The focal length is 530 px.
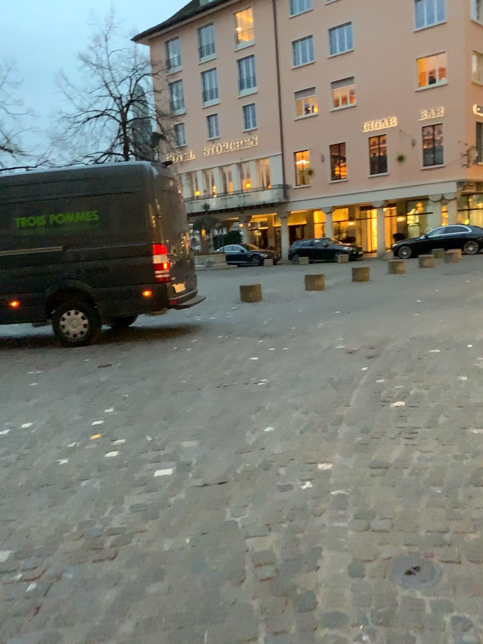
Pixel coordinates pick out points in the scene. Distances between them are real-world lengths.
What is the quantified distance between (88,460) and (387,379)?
2.69 meters

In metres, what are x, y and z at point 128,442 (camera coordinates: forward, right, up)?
(3.80, -0.80, -0.91)

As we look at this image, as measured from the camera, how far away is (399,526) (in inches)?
95.3

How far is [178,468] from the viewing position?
3295 millimetres

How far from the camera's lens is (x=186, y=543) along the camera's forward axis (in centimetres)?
244

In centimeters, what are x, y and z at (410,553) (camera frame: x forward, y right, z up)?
(220, 70, -99)

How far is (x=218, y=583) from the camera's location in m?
2.12

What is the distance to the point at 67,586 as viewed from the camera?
2.19 metres

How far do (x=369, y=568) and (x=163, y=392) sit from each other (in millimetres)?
3134

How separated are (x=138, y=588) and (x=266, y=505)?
2.65 feet

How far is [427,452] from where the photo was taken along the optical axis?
10.5ft

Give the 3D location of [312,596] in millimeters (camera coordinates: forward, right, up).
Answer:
(1994, 267, -1052)

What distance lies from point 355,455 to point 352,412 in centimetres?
81

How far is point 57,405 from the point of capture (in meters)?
4.86

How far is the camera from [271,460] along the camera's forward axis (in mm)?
3287

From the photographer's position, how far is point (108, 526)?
2.66 metres

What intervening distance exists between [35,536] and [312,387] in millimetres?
2747
